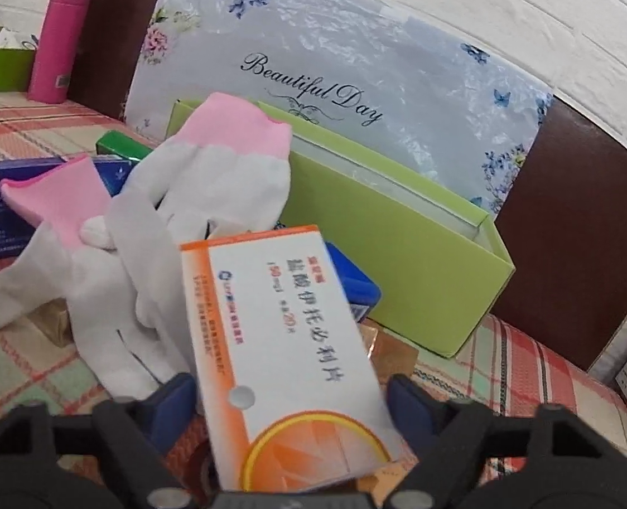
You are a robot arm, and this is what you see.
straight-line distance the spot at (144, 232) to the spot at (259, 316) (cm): 9.9
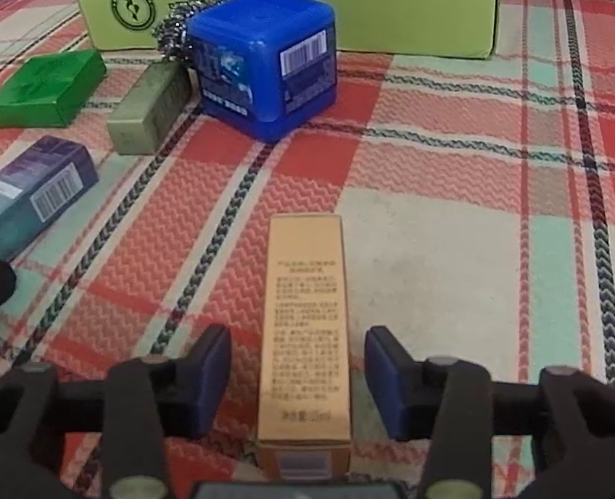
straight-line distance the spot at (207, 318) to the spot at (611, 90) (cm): 25.2
